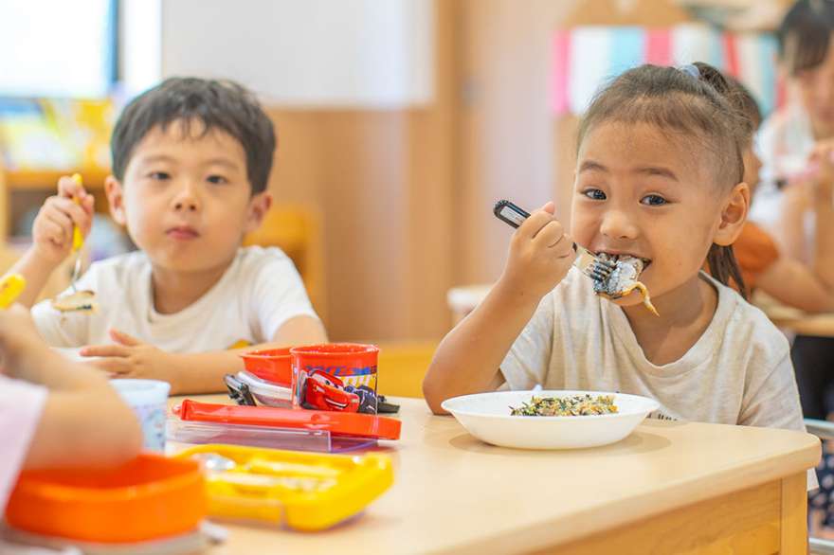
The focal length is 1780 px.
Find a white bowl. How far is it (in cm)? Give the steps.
Pixel: (545, 428)
Edges: (441, 405), (655, 409)
Apparent span = √((655 - 441)² + (409 - 405)²) = 214 px
Actual span ≈ 17.1 cm
Distance = focal length × actual span / apparent span = 1780 × 17.1 / 214 = 142.2 cm
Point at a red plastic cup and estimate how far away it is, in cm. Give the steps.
Pixel: (335, 377)
Edges: (293, 374), (375, 380)
Apparent span = √((375 - 293)² + (380 - 374)²) = 82 px
Actual span ≈ 7.1 cm
Distance = focal length × actual span / apparent span = 1780 × 7.1 / 82 = 154.1 cm
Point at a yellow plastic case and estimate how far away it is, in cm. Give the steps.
Pixel: (292, 485)
Edges: (176, 455), (389, 487)
Apparent span = √((389 - 176)² + (487 - 455)²) = 215 px
Actual span ≈ 14.6 cm
Distance = focal length × actual span / apparent span = 1780 × 14.6 / 215 = 120.9 cm
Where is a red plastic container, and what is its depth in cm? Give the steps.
Pixel: (293, 420)
Edges: (173, 410), (399, 429)
Apparent span = √((399 - 173)² + (429 - 410)²) = 227 px
Actual span ≈ 18.4 cm
Distance = focal length × actual span / apparent span = 1780 × 18.4 / 227 = 144.3 cm
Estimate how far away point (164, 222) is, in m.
2.100
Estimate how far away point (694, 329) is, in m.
1.806
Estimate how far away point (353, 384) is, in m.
1.543
